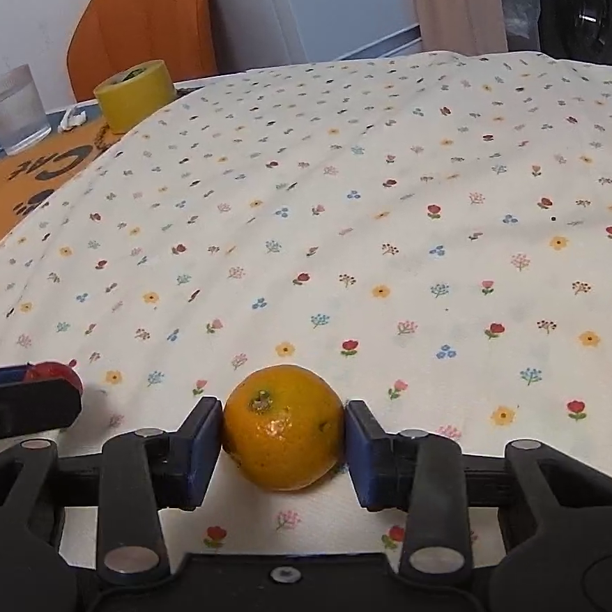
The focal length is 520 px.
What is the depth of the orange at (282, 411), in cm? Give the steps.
Real span ≈ 3.4 cm
Endpoints: (282, 364), (282, 490)
Span in pixels = 490 - 364 = 126 px
Depth = focal length × real span / span in pixels = 520 × 3.4 / 126 = 14.0 cm
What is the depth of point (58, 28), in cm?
108.9
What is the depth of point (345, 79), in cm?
42.7
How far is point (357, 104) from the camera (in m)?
0.377
